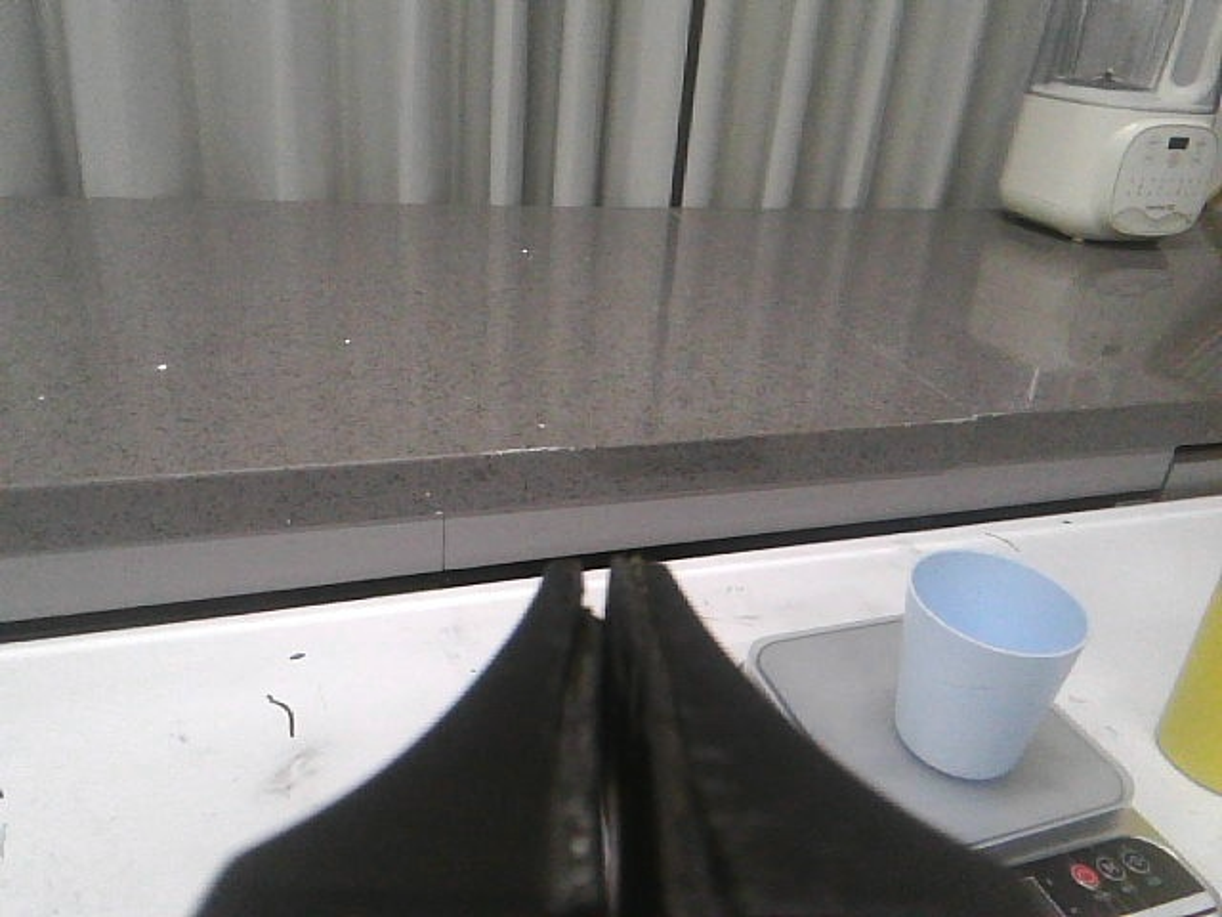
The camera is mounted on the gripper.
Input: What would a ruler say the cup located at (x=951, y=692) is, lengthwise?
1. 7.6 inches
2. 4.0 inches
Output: 2. 4.0 inches
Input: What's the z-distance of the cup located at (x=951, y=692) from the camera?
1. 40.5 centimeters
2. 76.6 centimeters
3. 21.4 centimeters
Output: 1. 40.5 centimeters
